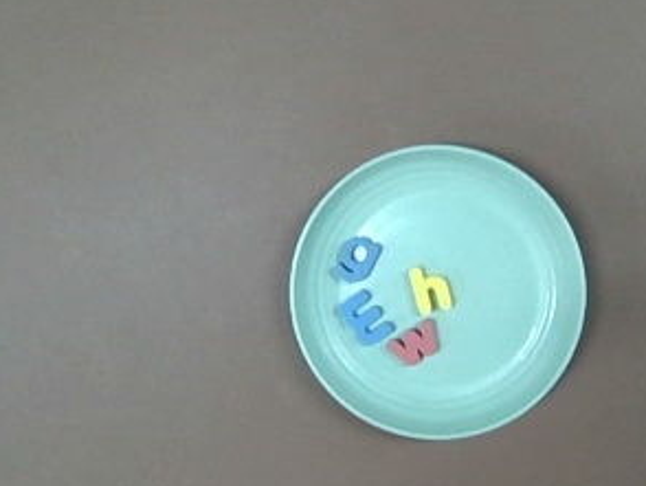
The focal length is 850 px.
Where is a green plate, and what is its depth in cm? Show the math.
Location: (455, 214)
Edge pixels: (291, 292), (585, 292)
Size in the image = 585 - 291 = 294 px
Actual size ~ 19.9 cm
Distance from the camera = focal length * actual size / size in the image = 850 * 19.9 / 294 = 57.5 cm
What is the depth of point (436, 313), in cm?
59.5
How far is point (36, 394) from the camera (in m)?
0.624
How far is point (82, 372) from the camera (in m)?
0.621
